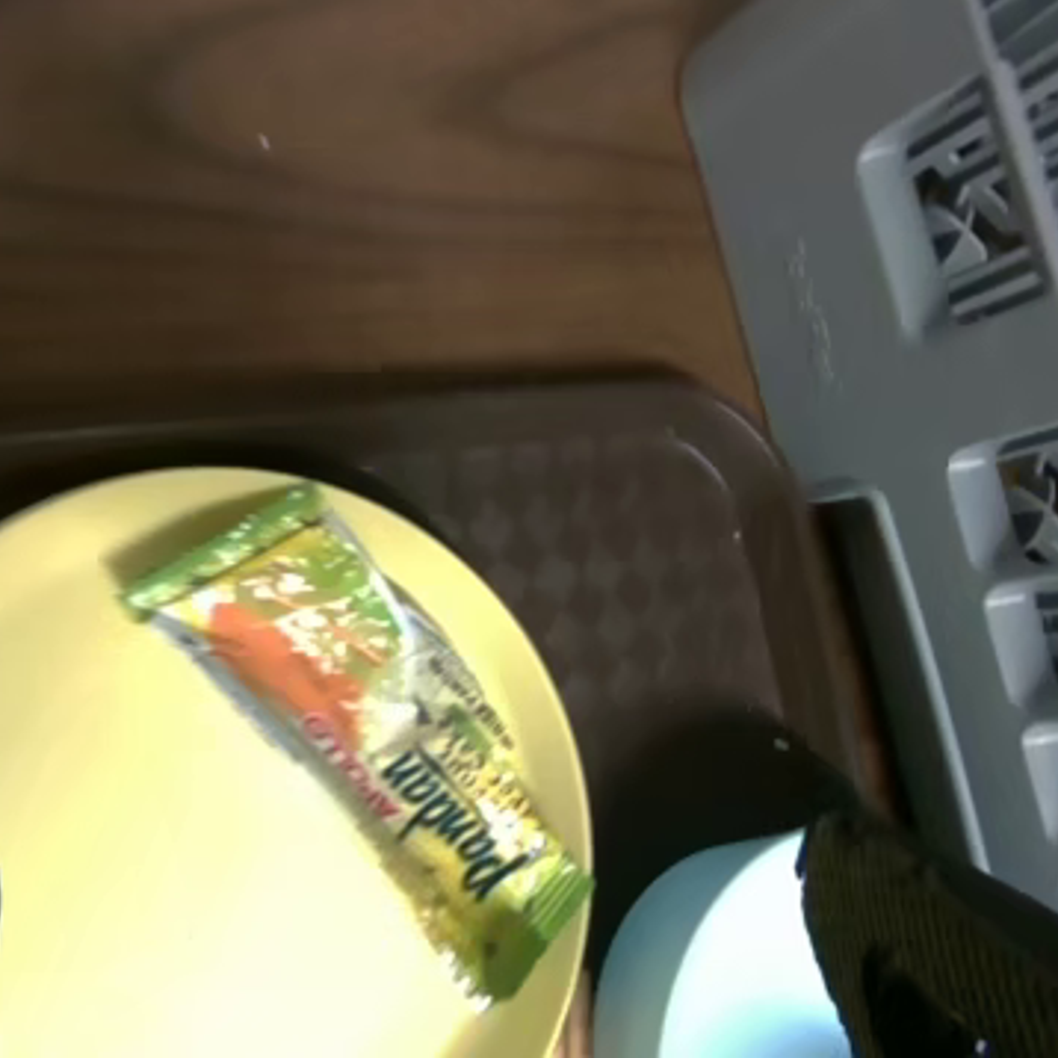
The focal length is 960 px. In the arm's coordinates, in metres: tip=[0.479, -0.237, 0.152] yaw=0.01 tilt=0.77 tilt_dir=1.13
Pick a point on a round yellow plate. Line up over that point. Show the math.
Round yellow plate: at (28, 778)
Going straight down, the gripper lands at: (137, 793)
Error right in the picture ~ -0.025 m
Error up in the picture ~ 0.003 m
Picture right, in the arm's axes = (cos(yaw), sin(yaw)) = (cos(0.01), sin(0.01)) = (1.000, 0.010)
Picture up, in the arm's axes = (-sin(yaw), cos(yaw)) = (-0.010, 1.000)
Move = error right * picture right + error up * picture up = -0.025 * (1.000, 0.010) + 0.003 * (-0.010, 1.000) = (-0.025, 0.003) m
Target = tip + move = (0.479, -0.237) + (-0.025, 0.003) = (0.454, -0.234) m
Distance to move = sqrt((-0.025)**2 + 0.003**2) = 0.025 m
Lined up before the move (within 0.02 m)? 0.025 >= 0.02, so no
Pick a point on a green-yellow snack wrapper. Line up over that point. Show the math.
Green-yellow snack wrapper: at (356, 719)
Going straight down, the gripper lands at: (137, 793)
Error right in the picture ~ 0.052 m
Error up in the picture ~ 0.018 m
Picture right, in the arm's axes = (cos(yaw), sin(yaw)) = (cos(0.01), sin(0.01)) = (1.000, 0.010)
Picture up, in the arm's axes = (-sin(yaw), cos(yaw)) = (-0.010, 1.000)
Move = error right * picture right + error up * picture up = 0.052 * (1.000, 0.010) + 0.018 * (-0.010, 1.000) = (0.052, 0.019) m
Target = tip + move = (0.479, -0.237) + (0.052, 0.019) = (0.531, -0.218) m
Distance to move = sqrt(0.052**2 + 0.019**2) = 0.055 m
Lined up before the move (within 0.02 m)? 0.055 >= 0.02, so no
